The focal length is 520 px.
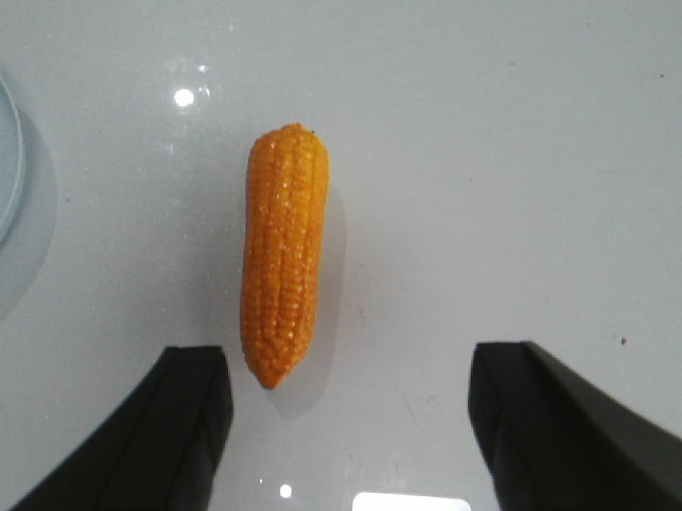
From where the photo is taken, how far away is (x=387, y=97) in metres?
0.332

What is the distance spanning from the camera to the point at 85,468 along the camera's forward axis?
7.7cm

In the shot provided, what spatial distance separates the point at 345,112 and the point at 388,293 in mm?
116

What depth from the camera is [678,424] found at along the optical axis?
0.954 ft

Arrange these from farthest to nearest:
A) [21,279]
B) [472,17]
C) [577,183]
[472,17], [577,183], [21,279]

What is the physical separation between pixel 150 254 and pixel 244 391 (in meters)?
0.094

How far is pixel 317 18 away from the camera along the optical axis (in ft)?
1.128

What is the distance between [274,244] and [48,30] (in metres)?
0.215

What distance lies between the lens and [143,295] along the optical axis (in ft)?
0.973

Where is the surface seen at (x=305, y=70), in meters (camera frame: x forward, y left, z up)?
(0.334, 0.021, 0.109)

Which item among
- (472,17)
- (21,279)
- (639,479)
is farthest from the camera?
(472,17)

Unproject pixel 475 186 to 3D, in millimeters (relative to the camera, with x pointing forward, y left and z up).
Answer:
(319, -84, 34)

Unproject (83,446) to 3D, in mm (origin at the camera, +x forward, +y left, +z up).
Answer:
(81, 39, -31)

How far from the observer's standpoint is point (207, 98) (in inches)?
12.88

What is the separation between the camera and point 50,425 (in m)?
0.279

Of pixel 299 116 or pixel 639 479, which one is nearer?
pixel 639 479

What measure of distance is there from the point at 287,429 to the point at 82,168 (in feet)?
0.631

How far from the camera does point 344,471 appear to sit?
10.98 inches

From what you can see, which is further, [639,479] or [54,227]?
[54,227]

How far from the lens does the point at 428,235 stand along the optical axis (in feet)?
1.020

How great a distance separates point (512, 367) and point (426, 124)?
0.247 m

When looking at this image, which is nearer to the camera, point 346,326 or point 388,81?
point 346,326

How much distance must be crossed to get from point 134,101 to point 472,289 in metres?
0.233
